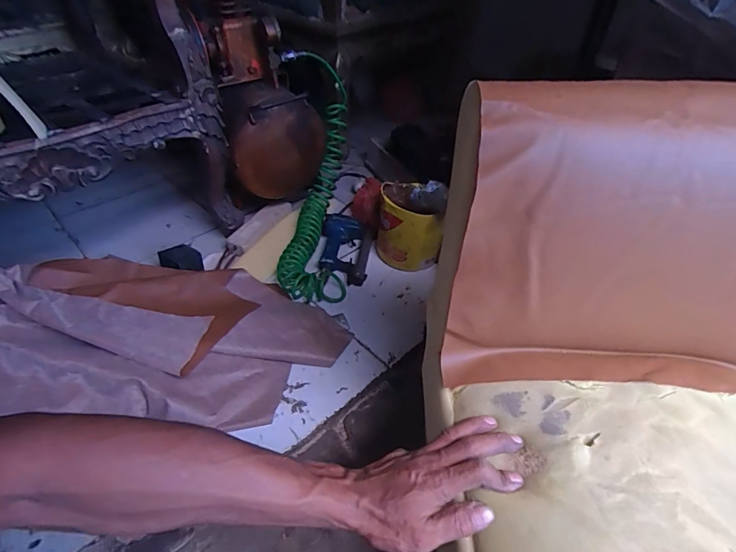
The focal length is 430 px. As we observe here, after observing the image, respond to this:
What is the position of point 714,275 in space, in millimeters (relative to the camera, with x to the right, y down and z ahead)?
(346, 0, 427)

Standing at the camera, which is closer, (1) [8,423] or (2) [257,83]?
(1) [8,423]

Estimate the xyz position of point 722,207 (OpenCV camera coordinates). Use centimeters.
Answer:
(32.5, -6.3, 39.3)

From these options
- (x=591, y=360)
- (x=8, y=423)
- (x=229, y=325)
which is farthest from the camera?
(x=229, y=325)

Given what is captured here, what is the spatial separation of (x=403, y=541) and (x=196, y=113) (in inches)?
30.81

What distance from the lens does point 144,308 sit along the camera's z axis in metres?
0.814

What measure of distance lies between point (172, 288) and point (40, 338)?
222 millimetres

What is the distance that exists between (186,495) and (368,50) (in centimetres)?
120.7

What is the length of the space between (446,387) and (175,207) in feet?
3.038

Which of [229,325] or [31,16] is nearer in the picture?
[229,325]

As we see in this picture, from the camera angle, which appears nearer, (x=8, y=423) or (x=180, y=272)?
(x=8, y=423)

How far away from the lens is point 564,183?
1.253ft

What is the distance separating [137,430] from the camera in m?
0.298

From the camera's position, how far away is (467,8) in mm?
1216

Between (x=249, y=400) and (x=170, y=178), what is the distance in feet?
2.337

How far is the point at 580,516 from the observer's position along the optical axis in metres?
0.352

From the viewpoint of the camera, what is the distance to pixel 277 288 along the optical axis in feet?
2.969

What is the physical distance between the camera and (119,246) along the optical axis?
102.8cm

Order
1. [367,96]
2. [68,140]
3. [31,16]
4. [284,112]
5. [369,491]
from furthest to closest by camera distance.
[367,96] > [31,16] > [284,112] > [68,140] > [369,491]

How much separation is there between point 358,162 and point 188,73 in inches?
25.33

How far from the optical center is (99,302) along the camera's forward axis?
781mm

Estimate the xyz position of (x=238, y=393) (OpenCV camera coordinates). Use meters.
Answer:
(-0.217, 0.197, 0.716)

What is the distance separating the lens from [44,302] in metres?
0.718
